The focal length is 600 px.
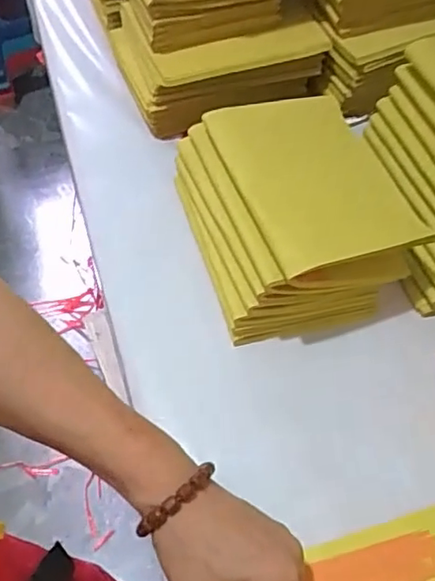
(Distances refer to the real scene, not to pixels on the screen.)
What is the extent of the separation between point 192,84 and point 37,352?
311mm

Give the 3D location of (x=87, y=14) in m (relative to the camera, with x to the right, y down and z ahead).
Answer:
(-0.148, -0.312, 0.688)

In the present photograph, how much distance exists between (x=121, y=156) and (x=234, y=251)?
194mm

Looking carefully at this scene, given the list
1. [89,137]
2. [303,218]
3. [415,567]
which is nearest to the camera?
[415,567]

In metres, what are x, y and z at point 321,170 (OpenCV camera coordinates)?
(0.074, -0.086, 0.440)

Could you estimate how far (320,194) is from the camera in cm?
42.8

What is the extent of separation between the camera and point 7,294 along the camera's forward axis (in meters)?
0.316

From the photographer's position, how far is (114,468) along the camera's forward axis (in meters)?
0.306

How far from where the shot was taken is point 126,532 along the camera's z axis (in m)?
1.201

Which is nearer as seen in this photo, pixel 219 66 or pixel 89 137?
pixel 219 66

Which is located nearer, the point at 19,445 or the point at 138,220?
the point at 138,220

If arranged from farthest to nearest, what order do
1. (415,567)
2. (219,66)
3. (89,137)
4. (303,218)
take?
(89,137) > (219,66) > (303,218) > (415,567)

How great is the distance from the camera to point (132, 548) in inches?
46.46

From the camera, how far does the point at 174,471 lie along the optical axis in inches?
12.64

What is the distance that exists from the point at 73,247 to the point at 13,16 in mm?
649

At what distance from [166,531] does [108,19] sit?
1.635 feet

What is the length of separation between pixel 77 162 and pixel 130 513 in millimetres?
872

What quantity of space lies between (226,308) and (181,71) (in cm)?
22.0

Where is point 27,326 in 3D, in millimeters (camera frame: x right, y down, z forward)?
(-101, 19, 316)

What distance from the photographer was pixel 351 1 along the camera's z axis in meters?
0.525

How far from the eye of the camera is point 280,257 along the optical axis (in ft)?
1.317

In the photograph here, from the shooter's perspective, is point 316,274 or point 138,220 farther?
point 138,220

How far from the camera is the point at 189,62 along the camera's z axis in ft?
1.724
